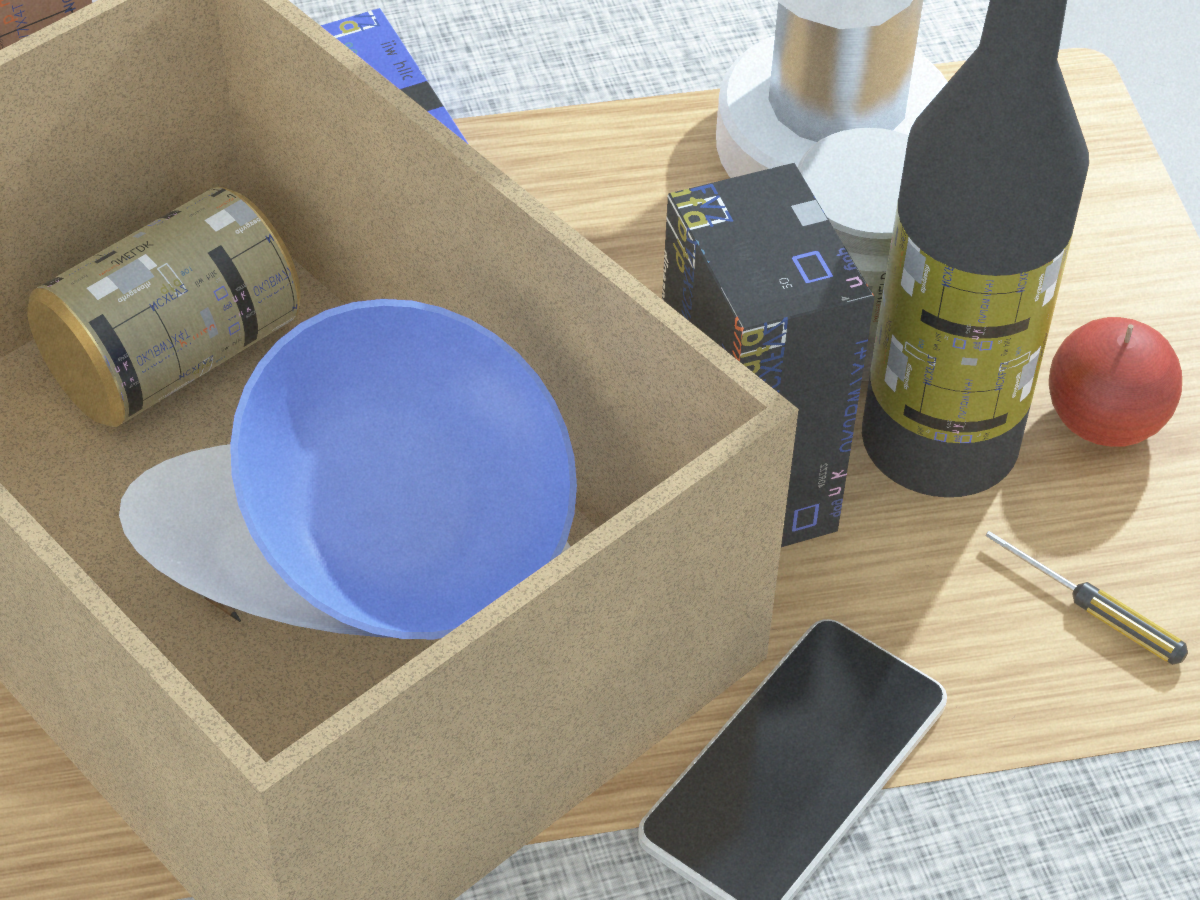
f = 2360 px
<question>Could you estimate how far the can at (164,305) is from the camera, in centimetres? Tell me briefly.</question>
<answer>108.5 cm or so.</answer>
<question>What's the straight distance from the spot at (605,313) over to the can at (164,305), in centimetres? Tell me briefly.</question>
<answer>Straight line: 22.9 cm.</answer>
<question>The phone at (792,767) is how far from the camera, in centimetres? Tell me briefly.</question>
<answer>Around 100.3 cm.</answer>
